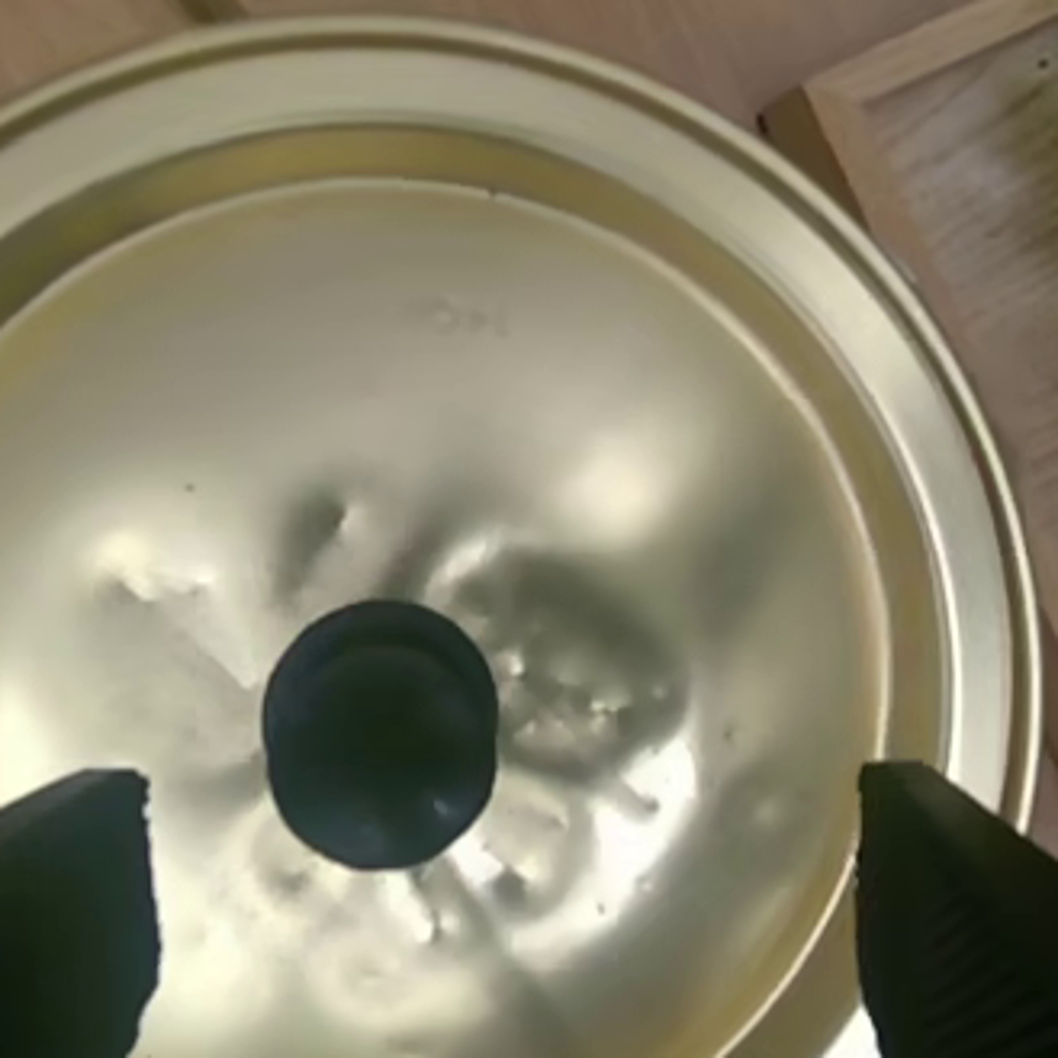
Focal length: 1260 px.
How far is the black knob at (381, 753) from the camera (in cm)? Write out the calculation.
Physical size ≈ 3.1 cm
Opposite edges: (381, 599), (381, 869)
Apparent size = 869 − 599 = 270 px
Distance from the camera = focal length × physical size / apparent size = 1260 × 3.1 / 270 = 14.5 cm
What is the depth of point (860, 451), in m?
0.169
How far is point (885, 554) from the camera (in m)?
0.171
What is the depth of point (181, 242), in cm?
15.6
